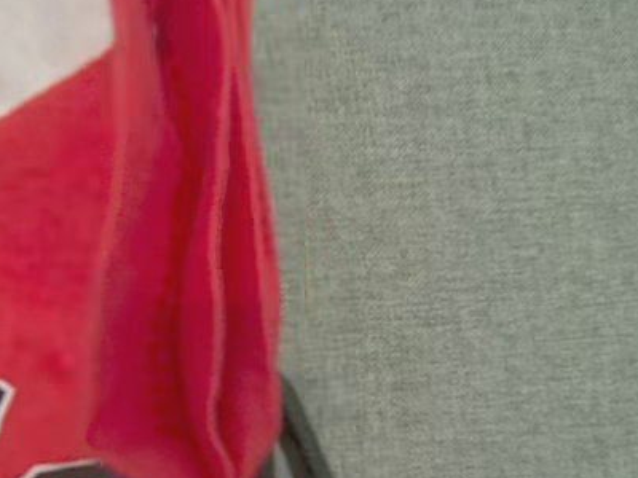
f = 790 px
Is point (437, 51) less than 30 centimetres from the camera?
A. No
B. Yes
B.
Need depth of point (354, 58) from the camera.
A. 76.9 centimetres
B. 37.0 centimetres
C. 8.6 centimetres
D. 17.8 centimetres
D.
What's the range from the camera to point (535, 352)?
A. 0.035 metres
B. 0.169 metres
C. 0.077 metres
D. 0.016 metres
B.
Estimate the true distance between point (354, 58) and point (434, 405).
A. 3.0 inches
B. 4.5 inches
A.
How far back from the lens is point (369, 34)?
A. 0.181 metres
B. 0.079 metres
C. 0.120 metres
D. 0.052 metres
A.
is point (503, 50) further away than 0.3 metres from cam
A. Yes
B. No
B.
